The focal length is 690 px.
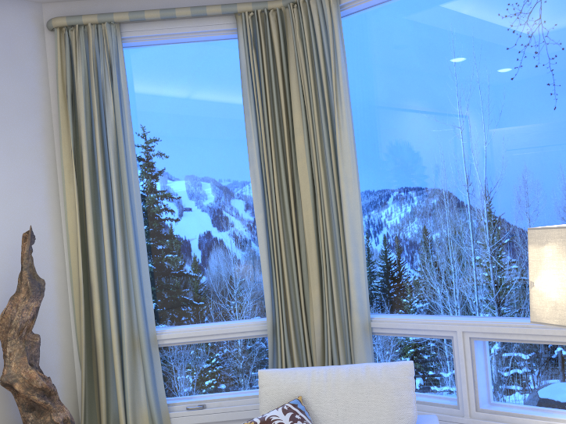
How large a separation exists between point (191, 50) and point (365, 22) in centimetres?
90

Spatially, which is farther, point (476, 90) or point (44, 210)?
point (44, 210)

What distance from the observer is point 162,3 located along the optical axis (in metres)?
3.50

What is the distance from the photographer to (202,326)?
11.4 ft

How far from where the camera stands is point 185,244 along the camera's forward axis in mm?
3543

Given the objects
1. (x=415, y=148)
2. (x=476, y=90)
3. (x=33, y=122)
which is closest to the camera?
(x=476, y=90)

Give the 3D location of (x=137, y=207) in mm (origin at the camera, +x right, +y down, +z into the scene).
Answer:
(-722, -23, 3437)

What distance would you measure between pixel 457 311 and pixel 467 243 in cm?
30

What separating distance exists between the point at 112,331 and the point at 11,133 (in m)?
1.07

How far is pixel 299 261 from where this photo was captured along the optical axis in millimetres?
3451

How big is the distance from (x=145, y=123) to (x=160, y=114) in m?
0.09

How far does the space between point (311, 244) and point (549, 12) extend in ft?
4.76

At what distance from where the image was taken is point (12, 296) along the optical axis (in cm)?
306

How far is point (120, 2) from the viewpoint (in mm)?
3486

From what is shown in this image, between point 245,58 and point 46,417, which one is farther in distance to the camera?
point 245,58

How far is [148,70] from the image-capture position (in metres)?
3.56

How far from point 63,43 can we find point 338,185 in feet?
5.00

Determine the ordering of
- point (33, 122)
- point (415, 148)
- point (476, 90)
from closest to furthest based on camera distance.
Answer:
point (476, 90) → point (415, 148) → point (33, 122)

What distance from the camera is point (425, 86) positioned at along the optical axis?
309 centimetres

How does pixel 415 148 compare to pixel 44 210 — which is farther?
pixel 44 210

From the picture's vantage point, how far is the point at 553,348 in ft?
8.78

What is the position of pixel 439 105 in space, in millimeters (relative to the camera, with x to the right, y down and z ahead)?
(682, -466, 3042)

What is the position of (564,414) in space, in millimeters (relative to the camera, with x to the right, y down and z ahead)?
(1081, 780, 2657)
